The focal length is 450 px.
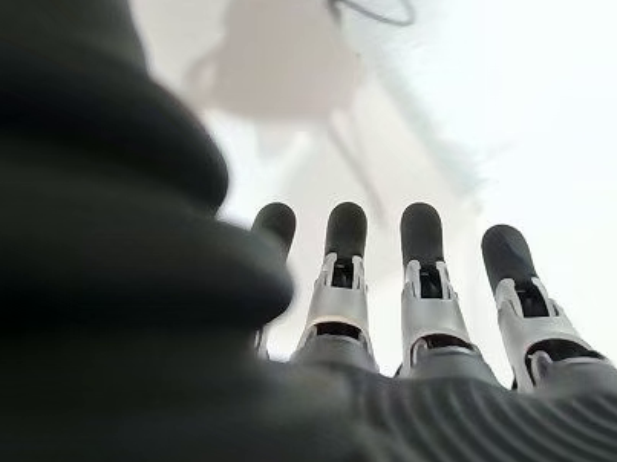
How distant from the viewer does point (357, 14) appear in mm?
516

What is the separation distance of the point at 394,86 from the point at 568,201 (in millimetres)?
257

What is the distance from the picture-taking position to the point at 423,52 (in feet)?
1.684

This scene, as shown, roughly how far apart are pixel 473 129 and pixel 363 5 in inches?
7.68

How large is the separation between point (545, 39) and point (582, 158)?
14.6 cm

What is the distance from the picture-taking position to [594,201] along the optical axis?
531 millimetres

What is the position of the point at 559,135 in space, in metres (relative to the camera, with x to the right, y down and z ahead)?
(0.294, -0.112, 0.511)

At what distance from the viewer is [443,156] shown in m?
0.556

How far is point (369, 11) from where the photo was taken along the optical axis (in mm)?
511

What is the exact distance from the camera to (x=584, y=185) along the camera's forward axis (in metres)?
0.527

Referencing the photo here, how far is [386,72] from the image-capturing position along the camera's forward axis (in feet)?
1.750

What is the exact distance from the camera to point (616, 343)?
599 mm

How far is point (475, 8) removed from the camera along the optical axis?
0.480 metres

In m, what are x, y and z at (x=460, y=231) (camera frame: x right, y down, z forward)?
(0.194, 0.001, 0.570)

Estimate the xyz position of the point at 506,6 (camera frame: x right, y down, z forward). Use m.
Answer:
(0.215, -0.245, 0.472)

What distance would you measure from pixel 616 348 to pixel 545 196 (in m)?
0.244
